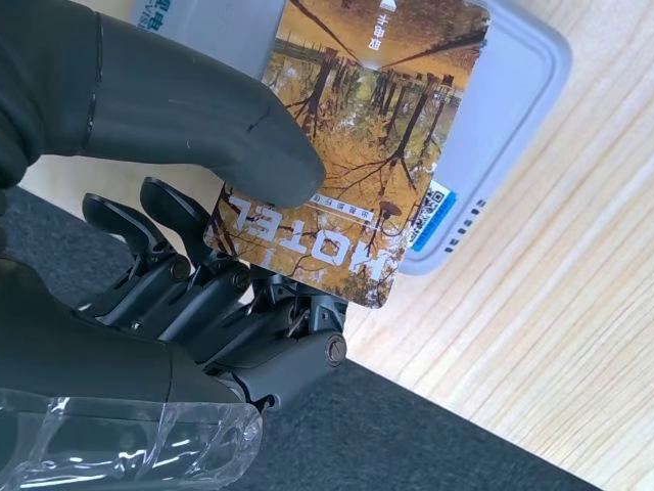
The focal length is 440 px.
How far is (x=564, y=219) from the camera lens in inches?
7.06

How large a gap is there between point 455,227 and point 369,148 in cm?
5.5

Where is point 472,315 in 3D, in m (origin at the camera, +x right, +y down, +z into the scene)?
(0.063, 0.031, 0.195)

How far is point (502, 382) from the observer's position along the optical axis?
8.13 inches

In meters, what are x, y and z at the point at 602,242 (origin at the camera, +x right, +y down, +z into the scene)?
(0.111, -0.001, 0.182)

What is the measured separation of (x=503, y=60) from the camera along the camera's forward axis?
0.491 ft

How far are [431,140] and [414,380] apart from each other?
12.1 cm

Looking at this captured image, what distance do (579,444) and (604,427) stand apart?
1.4 cm

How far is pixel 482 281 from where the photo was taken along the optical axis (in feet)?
0.621

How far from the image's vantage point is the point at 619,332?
19.6cm

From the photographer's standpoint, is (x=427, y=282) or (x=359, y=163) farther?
(x=427, y=282)

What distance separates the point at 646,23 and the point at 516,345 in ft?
0.428

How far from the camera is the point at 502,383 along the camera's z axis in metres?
0.207

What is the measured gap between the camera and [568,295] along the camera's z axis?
0.191 m

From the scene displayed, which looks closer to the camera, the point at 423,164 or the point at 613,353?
the point at 423,164

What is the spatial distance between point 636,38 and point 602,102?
0.022m

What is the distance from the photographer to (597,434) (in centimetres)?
21.5

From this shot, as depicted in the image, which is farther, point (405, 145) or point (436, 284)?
point (436, 284)

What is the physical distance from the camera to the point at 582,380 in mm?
205

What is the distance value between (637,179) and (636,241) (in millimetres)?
26

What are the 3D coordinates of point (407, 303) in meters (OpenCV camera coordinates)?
(0.035, 0.025, 0.193)
